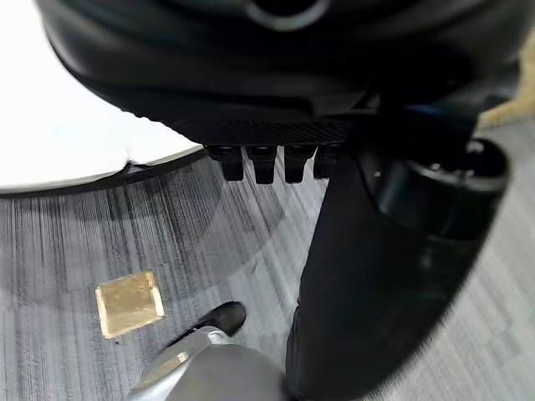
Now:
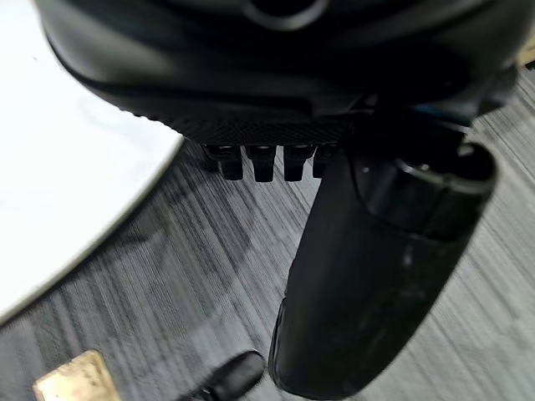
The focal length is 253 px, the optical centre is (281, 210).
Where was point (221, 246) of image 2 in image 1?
[262, 212]
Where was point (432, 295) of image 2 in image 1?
on the gripper
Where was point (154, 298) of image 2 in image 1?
[204, 240]
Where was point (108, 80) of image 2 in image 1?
on the gripper
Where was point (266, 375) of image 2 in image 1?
[286, 321]
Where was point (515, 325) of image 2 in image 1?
[508, 332]
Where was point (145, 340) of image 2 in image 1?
[192, 270]
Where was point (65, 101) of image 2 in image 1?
hidden
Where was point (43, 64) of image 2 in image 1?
hidden
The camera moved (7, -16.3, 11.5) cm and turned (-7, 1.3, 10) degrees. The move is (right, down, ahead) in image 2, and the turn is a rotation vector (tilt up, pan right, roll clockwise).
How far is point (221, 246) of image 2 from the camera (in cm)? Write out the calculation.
Same point in image 1: (262, 212)
Lens distortion: small
Corrected for the turn = (262, 212) rotated by (7, -1.3, -10) degrees = (254, 185)
Shift in y = 185 - 246 = -61 px
Pixels from centre = 185 - 210 = -25 px
Depth = (focal length * move down - pixels from centre * move ahead) / shift = (253 * (-16.3) - (-25) * 11.5) / (-61) = (-4123.9 - (-287.5)) / (-61) = -3836.4 / (-61) = 62.9 cm
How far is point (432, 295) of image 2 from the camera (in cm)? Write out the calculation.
Same point in image 1: it moves with the camera, so can't triangulate
Estimated depth ≈ 5.1 cm
